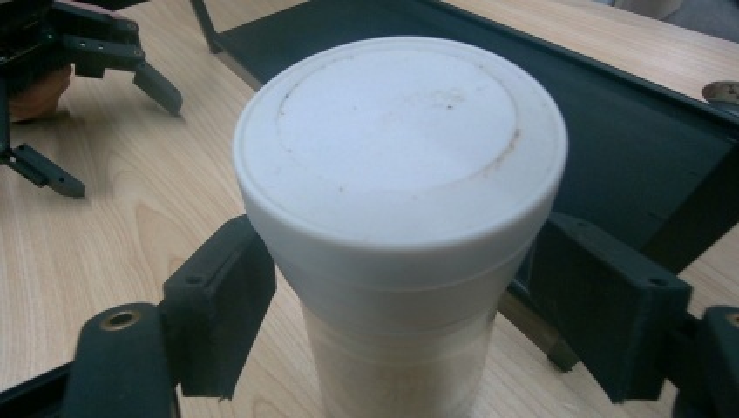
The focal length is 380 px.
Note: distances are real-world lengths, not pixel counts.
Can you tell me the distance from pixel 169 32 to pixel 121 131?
182mm

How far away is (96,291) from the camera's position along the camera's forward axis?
0.649 ft

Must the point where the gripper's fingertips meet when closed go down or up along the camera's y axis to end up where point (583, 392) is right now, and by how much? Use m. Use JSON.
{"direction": "down", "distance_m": 0.068}

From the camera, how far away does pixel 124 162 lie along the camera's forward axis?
0.269 meters

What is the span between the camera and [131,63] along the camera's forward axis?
0.877 ft

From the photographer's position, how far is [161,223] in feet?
0.751

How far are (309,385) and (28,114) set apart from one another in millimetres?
293

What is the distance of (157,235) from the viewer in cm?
22.3

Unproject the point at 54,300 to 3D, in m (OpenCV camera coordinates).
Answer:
(-0.164, 0.048, 0.196)

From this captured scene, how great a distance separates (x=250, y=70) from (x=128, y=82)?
0.393 feet

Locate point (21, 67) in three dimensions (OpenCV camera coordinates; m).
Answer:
(-0.214, -0.087, 0.233)

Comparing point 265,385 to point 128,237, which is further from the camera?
point 128,237

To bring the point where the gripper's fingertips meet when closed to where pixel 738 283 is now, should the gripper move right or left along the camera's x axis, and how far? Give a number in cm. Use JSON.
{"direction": "right", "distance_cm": 16.6}

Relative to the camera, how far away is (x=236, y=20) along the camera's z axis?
0.408 meters

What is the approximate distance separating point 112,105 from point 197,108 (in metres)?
0.080

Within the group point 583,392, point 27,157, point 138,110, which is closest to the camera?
point 583,392

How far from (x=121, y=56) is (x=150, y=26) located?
20.9cm

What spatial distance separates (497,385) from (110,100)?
0.367 metres

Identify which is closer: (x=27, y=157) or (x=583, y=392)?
(x=583, y=392)

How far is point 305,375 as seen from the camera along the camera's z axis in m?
0.165

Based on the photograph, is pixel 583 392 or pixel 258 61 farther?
pixel 258 61

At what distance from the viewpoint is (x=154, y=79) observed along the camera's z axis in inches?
10.76

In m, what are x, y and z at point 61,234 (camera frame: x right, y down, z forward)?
(-0.185, 0.015, 0.227)

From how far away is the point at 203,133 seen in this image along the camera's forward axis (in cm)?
28.7

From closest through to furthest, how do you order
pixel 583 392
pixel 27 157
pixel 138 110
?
1. pixel 583 392
2. pixel 27 157
3. pixel 138 110

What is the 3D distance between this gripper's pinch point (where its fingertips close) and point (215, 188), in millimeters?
173

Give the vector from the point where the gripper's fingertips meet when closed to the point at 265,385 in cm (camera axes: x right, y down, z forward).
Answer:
(-5.4, 7.1, 5.2)
